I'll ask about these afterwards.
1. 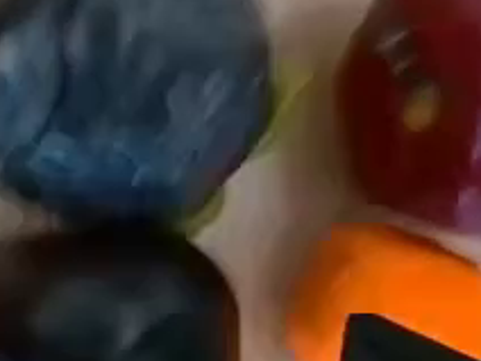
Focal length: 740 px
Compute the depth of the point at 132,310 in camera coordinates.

That's 4.6 inches.

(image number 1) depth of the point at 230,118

Around 4.7 inches.

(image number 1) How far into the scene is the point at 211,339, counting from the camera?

About 5.0 inches.

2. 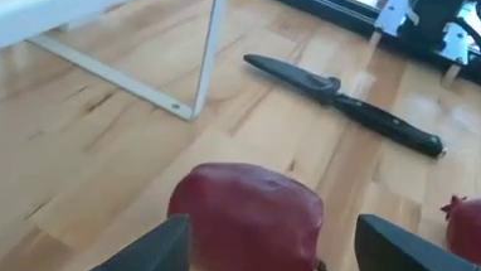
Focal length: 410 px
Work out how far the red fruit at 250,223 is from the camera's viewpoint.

Depth: 7.8 inches.

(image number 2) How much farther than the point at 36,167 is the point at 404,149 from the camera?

Roughly 4.5 inches farther from the camera.

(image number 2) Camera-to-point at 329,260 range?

It's about 9.8 inches away.

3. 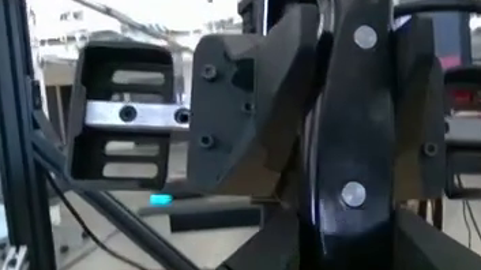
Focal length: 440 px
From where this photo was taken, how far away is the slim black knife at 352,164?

Maybe 4.0 inches.

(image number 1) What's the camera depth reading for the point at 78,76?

About 4.2 inches.

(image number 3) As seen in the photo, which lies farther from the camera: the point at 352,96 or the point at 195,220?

The point at 195,220 is the more distant one.

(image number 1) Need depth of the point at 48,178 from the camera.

Looks like 4.4 inches.

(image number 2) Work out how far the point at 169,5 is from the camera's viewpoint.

It's about 19.2 inches away.

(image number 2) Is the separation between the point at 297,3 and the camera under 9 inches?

no

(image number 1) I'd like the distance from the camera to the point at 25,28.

Around 4.1 inches.

